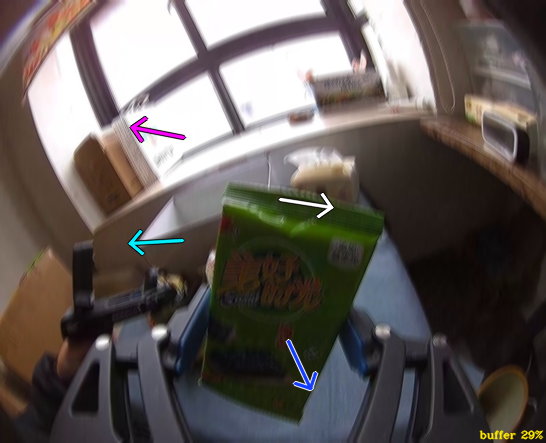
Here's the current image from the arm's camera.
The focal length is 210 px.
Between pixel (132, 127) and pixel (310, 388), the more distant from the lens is pixel (132, 127).
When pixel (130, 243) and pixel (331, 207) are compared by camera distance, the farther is pixel (130, 243).
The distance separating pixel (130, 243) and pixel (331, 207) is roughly 0.951 m.
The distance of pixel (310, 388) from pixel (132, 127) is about 1.086 m.
